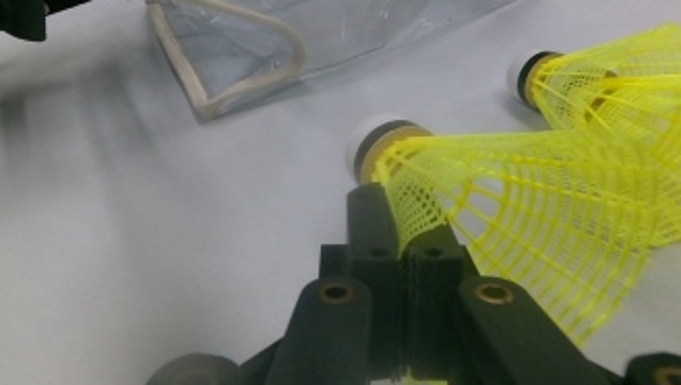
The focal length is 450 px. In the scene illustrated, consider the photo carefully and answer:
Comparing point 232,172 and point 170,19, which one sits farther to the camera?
point 170,19

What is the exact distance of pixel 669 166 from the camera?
0.172 metres

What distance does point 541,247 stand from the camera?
0.460 feet

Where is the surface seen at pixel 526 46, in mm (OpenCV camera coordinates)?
(109, -85, 259)

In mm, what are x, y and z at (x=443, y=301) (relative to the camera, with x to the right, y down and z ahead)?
(18, 19, 78)

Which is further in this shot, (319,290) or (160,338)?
(160,338)

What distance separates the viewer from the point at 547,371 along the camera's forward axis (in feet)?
0.175

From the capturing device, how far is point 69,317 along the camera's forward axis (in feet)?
0.616

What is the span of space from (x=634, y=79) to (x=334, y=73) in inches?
6.47

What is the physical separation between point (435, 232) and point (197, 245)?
0.141 metres

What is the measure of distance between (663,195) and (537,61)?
78mm

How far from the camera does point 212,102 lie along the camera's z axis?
258mm

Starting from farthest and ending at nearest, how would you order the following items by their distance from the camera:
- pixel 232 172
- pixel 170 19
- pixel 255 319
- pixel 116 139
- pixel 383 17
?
pixel 170 19 → pixel 383 17 → pixel 116 139 → pixel 232 172 → pixel 255 319

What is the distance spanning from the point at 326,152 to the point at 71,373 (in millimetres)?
142

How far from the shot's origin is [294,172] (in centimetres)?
22.3

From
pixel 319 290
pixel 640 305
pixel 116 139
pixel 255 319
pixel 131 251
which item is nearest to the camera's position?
pixel 319 290

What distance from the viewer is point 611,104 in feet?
0.531

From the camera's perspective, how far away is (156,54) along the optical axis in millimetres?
335

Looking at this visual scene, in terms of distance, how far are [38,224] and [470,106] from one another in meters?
0.231

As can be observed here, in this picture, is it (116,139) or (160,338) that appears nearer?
(160,338)

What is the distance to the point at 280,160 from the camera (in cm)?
23.0

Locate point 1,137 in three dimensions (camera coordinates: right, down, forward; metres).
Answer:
(-0.222, -0.036, 0.296)

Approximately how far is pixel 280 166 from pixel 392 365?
158mm
